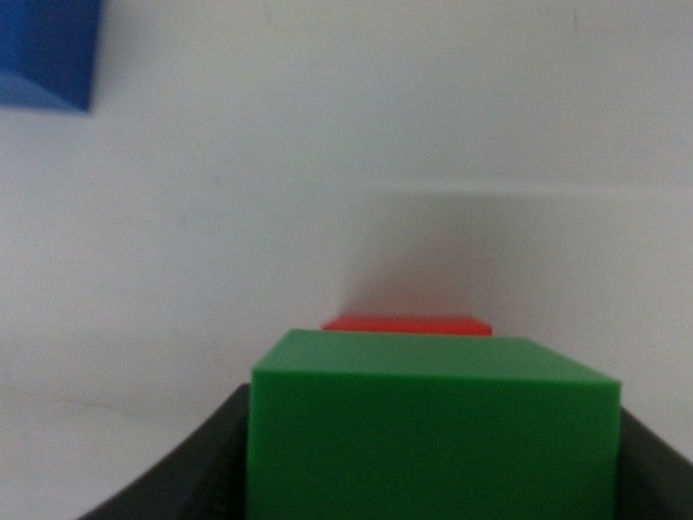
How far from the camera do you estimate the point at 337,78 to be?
242 mm

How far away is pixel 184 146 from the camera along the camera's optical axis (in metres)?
0.241

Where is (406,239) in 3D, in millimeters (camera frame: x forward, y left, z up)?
(235, -22, 8)

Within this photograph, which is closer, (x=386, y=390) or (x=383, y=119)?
(x=386, y=390)

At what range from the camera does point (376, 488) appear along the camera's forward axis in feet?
0.306

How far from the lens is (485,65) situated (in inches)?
9.46

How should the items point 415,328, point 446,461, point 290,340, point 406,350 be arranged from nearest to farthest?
1. point 446,461
2. point 406,350
3. point 290,340
4. point 415,328

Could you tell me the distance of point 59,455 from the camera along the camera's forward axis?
0.233 metres

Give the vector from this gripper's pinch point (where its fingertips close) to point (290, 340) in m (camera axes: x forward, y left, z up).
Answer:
(0.047, 0.025, 0.012)

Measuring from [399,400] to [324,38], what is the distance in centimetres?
18.3

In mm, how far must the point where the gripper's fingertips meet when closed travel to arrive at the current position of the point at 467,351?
29

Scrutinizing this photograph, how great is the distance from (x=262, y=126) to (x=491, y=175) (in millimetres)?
86

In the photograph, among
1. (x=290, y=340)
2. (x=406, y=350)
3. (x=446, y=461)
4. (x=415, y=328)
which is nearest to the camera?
(x=446, y=461)

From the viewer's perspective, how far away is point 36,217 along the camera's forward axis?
0.241m

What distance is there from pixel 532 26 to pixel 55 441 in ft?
0.747

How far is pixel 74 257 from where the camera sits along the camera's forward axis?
23.9 cm

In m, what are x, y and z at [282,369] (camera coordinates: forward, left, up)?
(0.094, 0.009, -0.016)

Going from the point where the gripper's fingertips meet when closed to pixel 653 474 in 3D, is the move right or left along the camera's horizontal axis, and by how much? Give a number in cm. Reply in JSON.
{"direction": "right", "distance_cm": 2.9}

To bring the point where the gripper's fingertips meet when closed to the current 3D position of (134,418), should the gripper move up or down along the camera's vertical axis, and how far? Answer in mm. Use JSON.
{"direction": "down", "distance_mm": 23}

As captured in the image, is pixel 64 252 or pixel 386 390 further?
pixel 64 252

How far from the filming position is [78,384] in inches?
9.25

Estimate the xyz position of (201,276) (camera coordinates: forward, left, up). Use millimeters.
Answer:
(237, 52, -6)

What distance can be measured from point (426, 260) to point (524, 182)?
0.046 metres

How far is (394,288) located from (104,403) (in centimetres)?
11.1

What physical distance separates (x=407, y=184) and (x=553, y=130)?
2.24 inches

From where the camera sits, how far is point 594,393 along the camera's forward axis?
0.307ft
